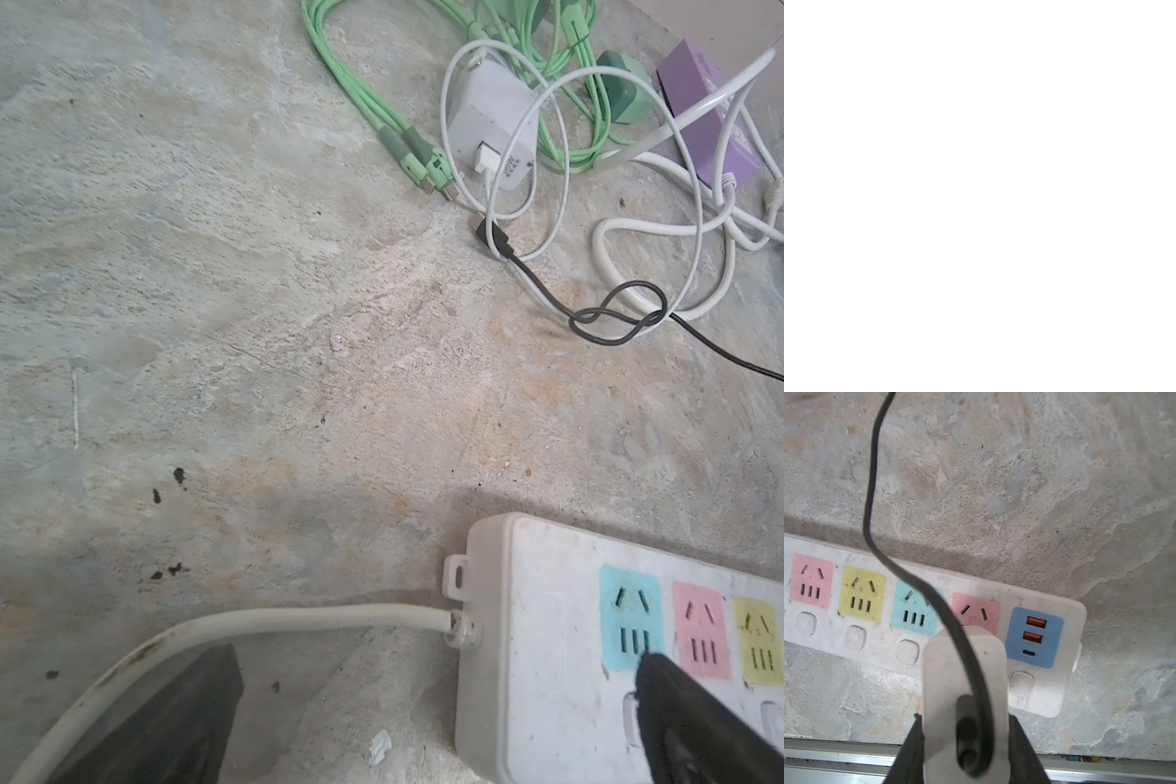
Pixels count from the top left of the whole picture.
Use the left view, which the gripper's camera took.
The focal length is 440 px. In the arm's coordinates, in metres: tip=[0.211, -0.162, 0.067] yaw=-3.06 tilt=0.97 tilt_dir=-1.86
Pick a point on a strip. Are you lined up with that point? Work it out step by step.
Strip: pixel (550, 611)
Spot straight below the gripper: (342, 655)
Gap right in the picture ~ 0.063 m
Gap up in the picture ~ 0.012 m
Picture right, in the arm's axes = (cos(yaw), sin(yaw)) = (cos(-3.06), sin(-3.06)) = (-0.997, -0.082)
Picture up, in the arm's axes = (-sin(yaw), cos(yaw)) = (0.082, -0.997)
Move = gap right * picture right + gap up * picture up = 0.063 * (-0.997, -0.082) + 0.012 * (0.082, -0.997) = (-0.062, -0.017) m
Goal = tip + move = (0.211, -0.162) + (-0.062, -0.017) = (0.149, -0.179) m
Length of the move = sqrt((-0.062)**2 + (-0.017)**2) = 0.064 m
Lined up (within 0.02 m)? 0.064 >= 0.02, so no
